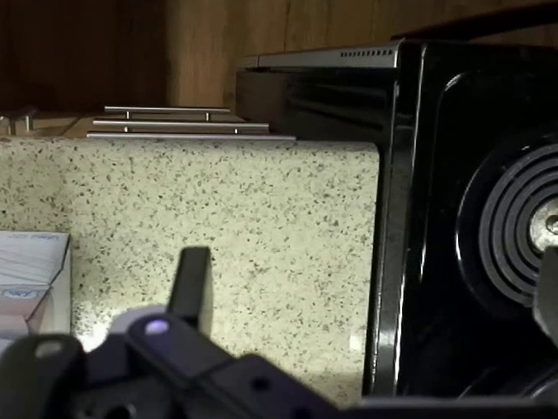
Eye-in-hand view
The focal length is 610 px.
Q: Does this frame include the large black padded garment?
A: Nope
Q: The spot at (88, 281) and the spot at (199, 144): distance? I need it in centimetres.
A: Close to 14.9 centimeters.
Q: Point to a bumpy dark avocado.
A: This image doesn't seem to have a bumpy dark avocado in it.
Q: Find the counter. Give the pixel, then the depth in centimetres.
A: (262, 218), 53.1 centimeters
Q: Depth reading at the spot at (167, 174)? I need it in centimetres.
A: That's 50.4 centimeters.
